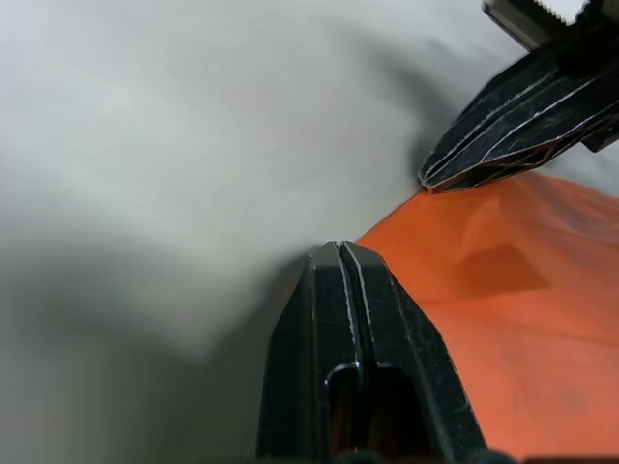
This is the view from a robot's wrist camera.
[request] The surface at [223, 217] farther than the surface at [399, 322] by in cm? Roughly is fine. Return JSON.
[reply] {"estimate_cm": 3}
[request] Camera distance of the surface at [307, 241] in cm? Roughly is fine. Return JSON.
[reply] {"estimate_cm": 10}
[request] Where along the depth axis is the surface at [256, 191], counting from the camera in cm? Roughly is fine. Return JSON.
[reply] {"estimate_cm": 10}
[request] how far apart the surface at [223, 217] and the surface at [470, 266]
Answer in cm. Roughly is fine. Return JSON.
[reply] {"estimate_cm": 7}
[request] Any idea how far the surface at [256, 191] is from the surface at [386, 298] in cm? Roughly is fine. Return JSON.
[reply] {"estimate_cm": 5}
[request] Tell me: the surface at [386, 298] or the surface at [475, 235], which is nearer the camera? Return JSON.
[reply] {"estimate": "surface at [386, 298]"}
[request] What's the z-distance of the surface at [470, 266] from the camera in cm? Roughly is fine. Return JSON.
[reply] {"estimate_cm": 11}
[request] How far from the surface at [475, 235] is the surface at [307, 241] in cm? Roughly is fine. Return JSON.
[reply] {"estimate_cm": 5}
